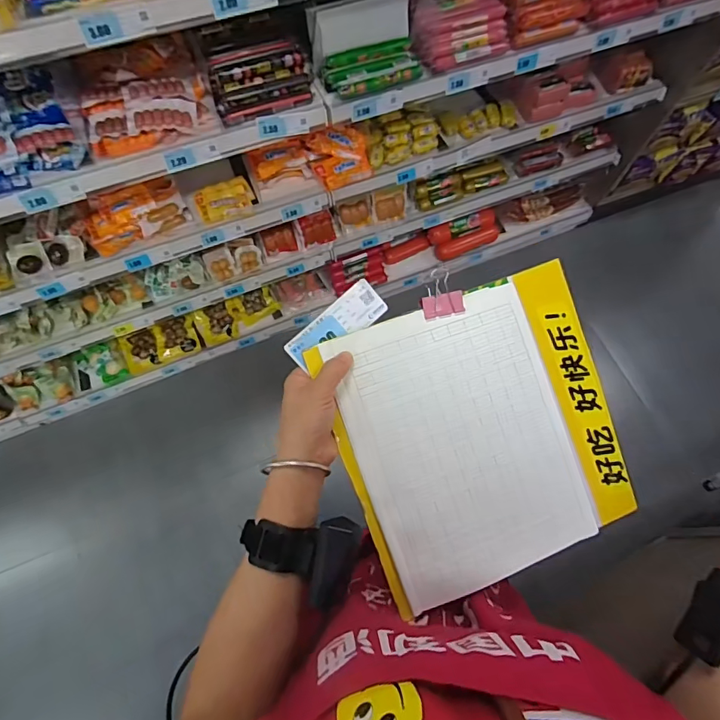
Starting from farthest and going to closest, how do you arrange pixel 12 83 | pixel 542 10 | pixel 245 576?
pixel 542 10 → pixel 12 83 → pixel 245 576

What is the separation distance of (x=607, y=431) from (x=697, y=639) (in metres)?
0.181

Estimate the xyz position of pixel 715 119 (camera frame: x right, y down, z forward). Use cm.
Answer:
(125.4, -85.0, 158.5)

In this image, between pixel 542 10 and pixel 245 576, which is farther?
pixel 542 10

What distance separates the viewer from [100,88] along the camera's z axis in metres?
0.834

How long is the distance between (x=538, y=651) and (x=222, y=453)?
4.178 ft

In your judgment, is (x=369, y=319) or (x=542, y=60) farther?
(x=542, y=60)

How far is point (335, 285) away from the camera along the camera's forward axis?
4.975ft

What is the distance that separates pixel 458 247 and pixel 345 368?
130.8 cm

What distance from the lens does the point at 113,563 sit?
131.1 cm

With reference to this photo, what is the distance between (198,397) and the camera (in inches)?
56.15

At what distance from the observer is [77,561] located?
4.247 feet

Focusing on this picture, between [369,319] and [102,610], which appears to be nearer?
[369,319]

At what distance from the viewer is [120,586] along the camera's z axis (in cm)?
129.7

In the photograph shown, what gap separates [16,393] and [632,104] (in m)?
1.996

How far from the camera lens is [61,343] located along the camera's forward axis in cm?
117.0

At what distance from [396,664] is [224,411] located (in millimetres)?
1269

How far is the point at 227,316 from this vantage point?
1450mm

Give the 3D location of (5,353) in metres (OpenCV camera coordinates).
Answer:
(-0.894, -0.017, 1.132)

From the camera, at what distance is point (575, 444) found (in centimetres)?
45.0

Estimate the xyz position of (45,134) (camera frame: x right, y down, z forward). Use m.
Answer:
(-0.540, -0.387, 0.772)

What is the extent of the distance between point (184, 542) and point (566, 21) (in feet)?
5.384

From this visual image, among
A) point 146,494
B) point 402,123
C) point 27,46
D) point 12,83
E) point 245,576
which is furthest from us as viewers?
point 146,494
